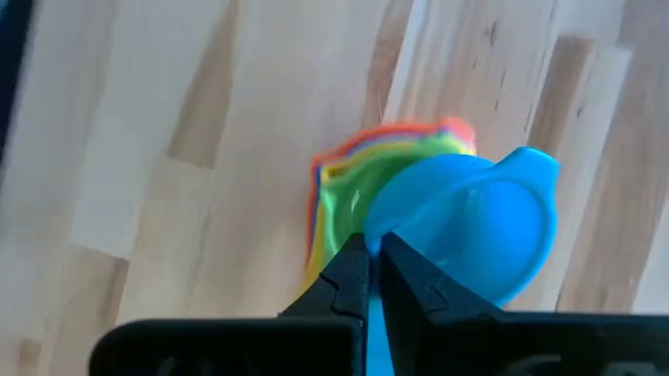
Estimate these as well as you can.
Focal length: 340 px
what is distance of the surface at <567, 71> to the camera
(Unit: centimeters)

Approx. 20.1 cm

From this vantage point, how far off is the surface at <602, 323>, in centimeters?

Approx. 3.5 cm

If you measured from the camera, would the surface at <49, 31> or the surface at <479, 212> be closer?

The surface at <479, 212>

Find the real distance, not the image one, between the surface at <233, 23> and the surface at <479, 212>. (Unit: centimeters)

Approx. 18.2 cm

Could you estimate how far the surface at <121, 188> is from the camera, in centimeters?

Approx. 21.4 cm

